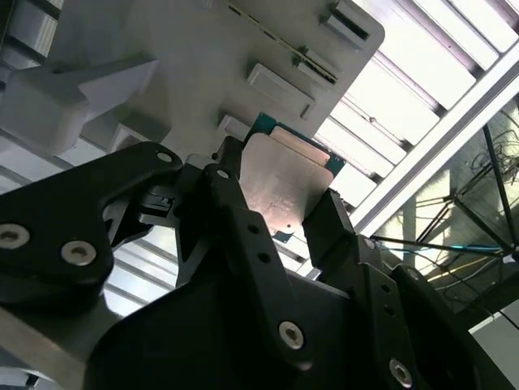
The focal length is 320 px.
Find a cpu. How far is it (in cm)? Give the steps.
Pixel: (285, 193)
Opposite edges: (242, 151), (315, 205)
Apparent span = √((315 − 242)² + (205 − 151)²) = 91 px
Physical span ≈ 4.2 cm
Depth = focal length × physical span / apparent span = 320 × 4.2 / 91 = 14.8 cm
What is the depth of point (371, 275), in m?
0.094
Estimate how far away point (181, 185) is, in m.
0.106
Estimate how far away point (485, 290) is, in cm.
147.9
